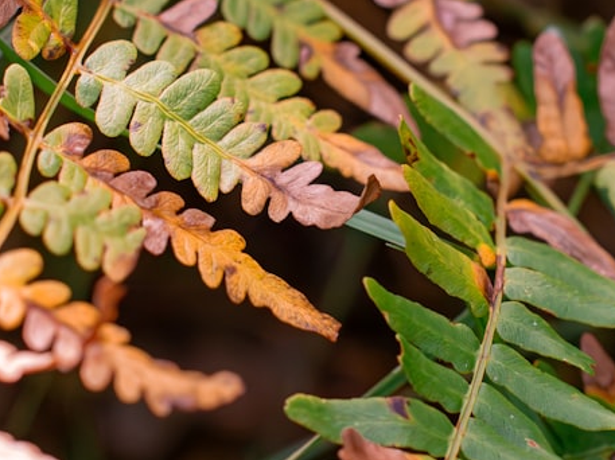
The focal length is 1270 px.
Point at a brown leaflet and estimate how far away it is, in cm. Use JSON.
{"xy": [206, 245], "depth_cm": 23.4}
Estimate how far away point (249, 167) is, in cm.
23.9
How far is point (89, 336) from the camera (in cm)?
24.3
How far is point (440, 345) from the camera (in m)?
0.241
